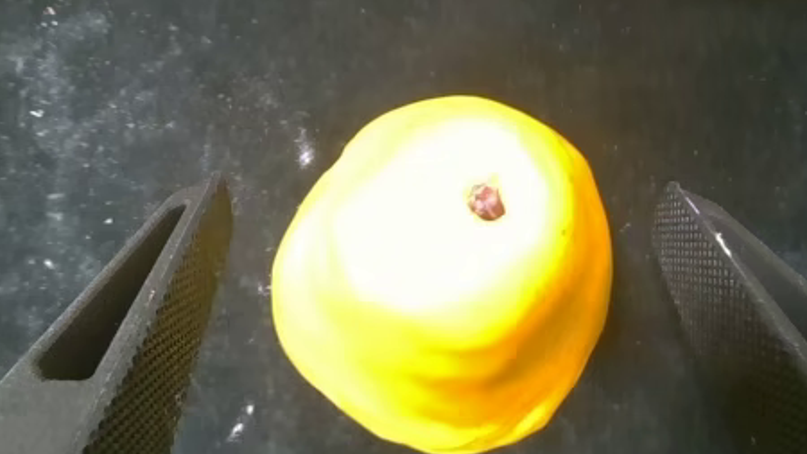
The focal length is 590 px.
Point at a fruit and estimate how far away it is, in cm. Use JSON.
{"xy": [440, 286], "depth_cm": 8.9}
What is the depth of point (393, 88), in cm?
15.0
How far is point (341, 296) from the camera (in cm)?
9.5
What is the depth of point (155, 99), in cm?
15.5
